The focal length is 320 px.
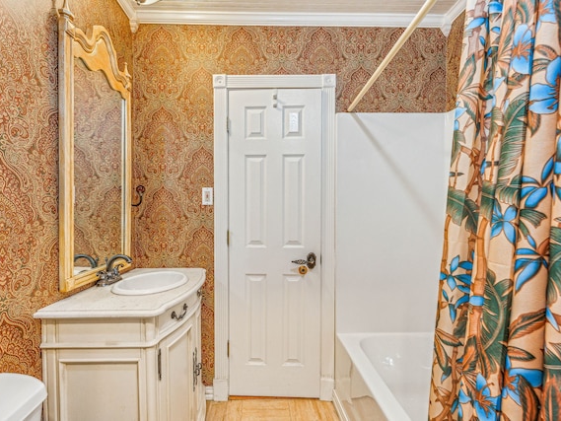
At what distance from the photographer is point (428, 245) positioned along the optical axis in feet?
7.02

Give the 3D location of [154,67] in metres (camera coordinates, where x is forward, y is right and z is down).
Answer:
(2.12, -0.86, -0.97)

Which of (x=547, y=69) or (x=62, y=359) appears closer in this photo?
(x=547, y=69)

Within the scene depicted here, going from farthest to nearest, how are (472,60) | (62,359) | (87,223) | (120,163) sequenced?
(120,163) → (87,223) → (62,359) → (472,60)

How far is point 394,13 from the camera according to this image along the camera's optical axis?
85.0 inches

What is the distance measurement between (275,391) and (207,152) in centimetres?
171

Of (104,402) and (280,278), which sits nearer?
(104,402)

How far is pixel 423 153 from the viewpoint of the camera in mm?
2134

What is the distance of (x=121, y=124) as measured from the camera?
1.94 metres

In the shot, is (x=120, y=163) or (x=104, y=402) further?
(x=120, y=163)

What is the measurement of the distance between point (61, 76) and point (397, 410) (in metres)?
2.00

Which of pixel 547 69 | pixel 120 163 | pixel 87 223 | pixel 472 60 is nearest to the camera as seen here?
pixel 547 69

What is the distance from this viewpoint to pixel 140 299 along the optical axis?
139 centimetres

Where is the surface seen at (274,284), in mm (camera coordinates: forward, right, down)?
(2187, -44, 511)

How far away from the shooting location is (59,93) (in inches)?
52.8

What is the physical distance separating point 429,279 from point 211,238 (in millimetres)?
1489

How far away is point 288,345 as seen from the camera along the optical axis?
86.2 inches

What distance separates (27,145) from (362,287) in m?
1.96

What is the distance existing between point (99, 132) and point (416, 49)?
6.93 ft

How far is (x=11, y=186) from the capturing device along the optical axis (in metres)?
1.09

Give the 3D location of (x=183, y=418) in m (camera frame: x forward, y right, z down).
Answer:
(1.57, -0.49, 1.04)

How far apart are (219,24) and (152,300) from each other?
182 cm

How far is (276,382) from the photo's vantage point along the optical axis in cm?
219
